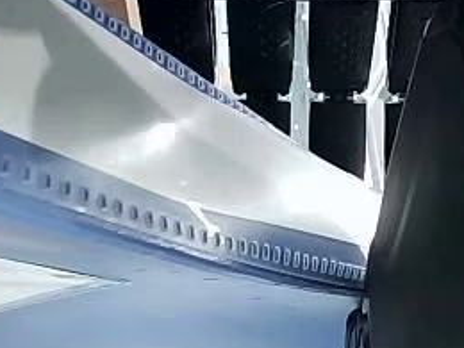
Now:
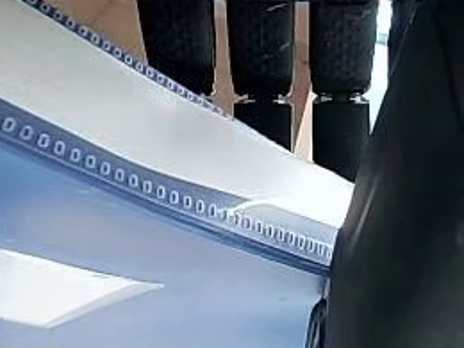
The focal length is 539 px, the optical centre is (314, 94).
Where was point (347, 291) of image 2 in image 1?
on the gripper
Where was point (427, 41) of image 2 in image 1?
on the gripper
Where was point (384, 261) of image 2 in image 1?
on the gripper
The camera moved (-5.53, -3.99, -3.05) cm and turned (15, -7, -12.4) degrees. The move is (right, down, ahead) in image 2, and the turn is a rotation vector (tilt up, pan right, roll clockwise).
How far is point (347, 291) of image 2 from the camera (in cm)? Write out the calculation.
In image 1: it moves with the camera, so can't triangulate
Depth by eye ≈ 8.2 cm
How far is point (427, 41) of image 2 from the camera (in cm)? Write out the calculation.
In image 1: it moves with the camera, so can't triangulate
Depth by eye ≈ 6.2 cm
